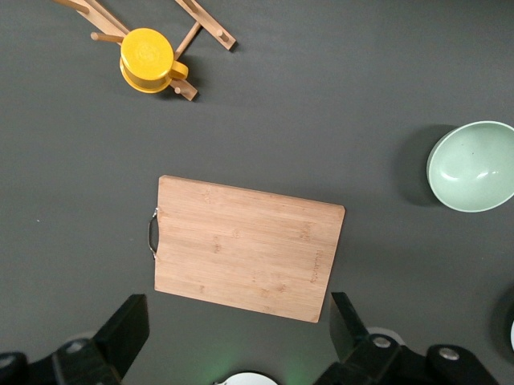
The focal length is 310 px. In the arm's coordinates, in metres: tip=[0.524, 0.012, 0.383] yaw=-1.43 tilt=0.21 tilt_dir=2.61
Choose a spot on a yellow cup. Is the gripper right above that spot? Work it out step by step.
Yellow cup: pixel (148, 67)
Spot straight below the gripper: (283, 174)
Gap right in the image ≈ -0.172 m
Gap up in the image ≈ 0.166 m
Image right, in the arm's axes = (cos(yaw), sin(yaw)) = (cos(-1.43), sin(-1.43)) = (0.140, -0.990)
Image up, in the arm's axes = (-sin(yaw), cos(yaw)) = (0.990, 0.140)
Move = gap right × image right + gap up × image up = -0.172 × (0.140, -0.990) + 0.166 × (0.990, 0.140) = (0.140, 0.194) m
Goal = tip + move = (0.524, 0.012) + (0.140, 0.194) = (0.664, 0.206) m
Length of the move = √(0.140² + 0.194²) = 0.239 m
Lined up (within 0.02 m)? 0.239 ≥ 0.02, so no
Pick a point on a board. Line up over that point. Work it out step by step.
Board: pixel (238, 248)
Spot straight below the gripper: (283, 174)
Gap right in the image ≈ -0.082 m
Gap up in the image ≈ -0.136 m
Image right, in the arm's axes = (cos(yaw), sin(yaw)) = (cos(-1.43), sin(-1.43)) = (0.140, -0.990)
Image up, in the arm's axes = (-sin(yaw), cos(yaw)) = (0.990, 0.140)
Move = gap right × image right + gap up × image up = -0.082 × (0.140, -0.990) + (-0.136) × (0.990, 0.140) = (-0.146, 0.062) m
Goal = tip + move = (0.524, 0.012) + (-0.146, 0.062) = (0.378, 0.074) m
Length of the move = √((-0.146)² + 0.062²) = 0.159 m
Lined up before moving (within 0.02 m)? 0.159 ≥ 0.02, so no
